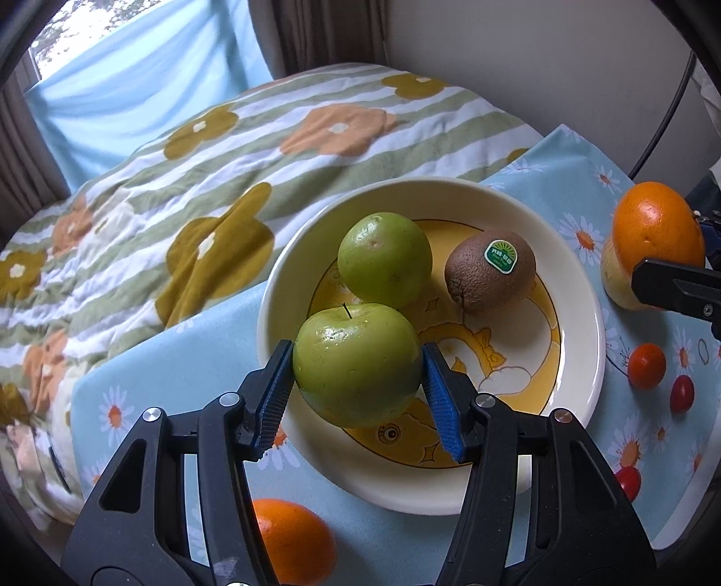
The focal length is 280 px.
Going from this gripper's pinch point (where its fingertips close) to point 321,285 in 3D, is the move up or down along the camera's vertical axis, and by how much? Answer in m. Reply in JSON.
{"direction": "up", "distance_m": 0.029}

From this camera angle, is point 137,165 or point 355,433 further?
point 137,165

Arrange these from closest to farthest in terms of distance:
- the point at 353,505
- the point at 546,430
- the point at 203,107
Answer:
1. the point at 546,430
2. the point at 353,505
3. the point at 203,107

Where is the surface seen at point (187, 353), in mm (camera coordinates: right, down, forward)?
(-120, 54, 162)

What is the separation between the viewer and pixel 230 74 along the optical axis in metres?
0.925

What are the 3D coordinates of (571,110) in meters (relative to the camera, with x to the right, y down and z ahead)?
(0.620, -0.482, 0.521)

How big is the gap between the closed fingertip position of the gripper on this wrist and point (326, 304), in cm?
4.5

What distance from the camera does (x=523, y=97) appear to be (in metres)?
0.639

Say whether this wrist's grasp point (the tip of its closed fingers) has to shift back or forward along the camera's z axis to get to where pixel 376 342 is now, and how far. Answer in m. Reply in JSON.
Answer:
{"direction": "back", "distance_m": 0.037}

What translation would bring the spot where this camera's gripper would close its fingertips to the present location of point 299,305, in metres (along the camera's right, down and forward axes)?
(-0.034, -0.018, 0.027)

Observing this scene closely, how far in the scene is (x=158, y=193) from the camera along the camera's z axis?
1.799ft

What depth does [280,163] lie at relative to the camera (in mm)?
542

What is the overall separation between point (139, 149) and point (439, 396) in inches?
43.63

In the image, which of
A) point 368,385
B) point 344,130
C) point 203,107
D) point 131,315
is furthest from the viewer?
point 203,107

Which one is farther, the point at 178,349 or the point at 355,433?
the point at 178,349

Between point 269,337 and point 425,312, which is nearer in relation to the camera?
point 269,337

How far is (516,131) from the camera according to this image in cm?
52.6

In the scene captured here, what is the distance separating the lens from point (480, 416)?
68 mm

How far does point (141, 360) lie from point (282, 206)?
34.9cm

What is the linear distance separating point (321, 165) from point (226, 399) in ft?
1.625

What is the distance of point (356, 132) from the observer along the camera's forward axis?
0.577m

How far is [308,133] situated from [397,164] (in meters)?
0.243

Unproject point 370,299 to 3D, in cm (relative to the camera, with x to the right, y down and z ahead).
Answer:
(0.6, 1.2, 14.2)

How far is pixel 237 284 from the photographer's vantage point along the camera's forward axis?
1.284ft

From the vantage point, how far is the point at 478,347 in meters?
0.147

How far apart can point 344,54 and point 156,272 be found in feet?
3.949

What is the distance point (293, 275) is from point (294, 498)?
0.131 meters
